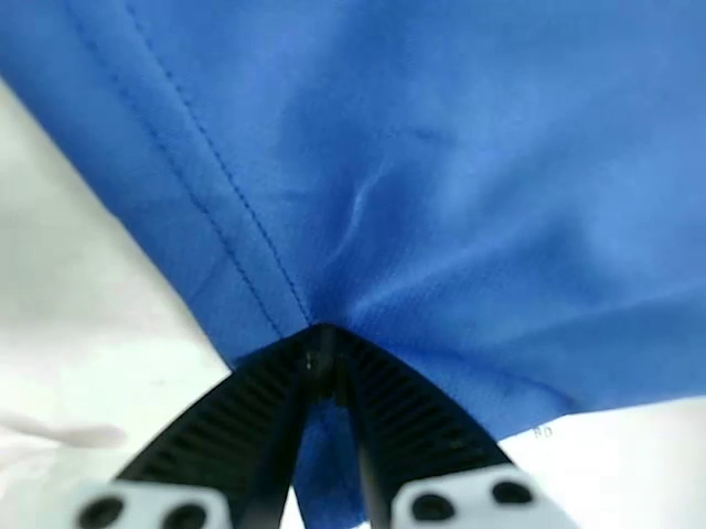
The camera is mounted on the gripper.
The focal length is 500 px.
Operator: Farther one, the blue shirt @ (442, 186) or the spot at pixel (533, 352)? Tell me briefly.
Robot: the spot at pixel (533, 352)
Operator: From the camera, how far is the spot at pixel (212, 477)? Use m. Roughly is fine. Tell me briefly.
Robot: Somewhere near 0.08m.
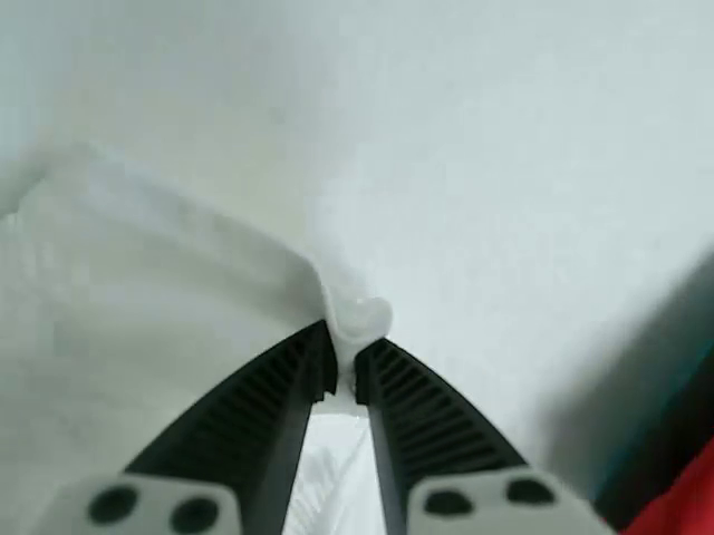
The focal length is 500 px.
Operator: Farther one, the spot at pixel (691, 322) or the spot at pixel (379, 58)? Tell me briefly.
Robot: the spot at pixel (691, 322)
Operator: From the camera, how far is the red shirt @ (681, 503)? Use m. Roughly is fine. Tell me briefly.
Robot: Somewhere near 0.16m.
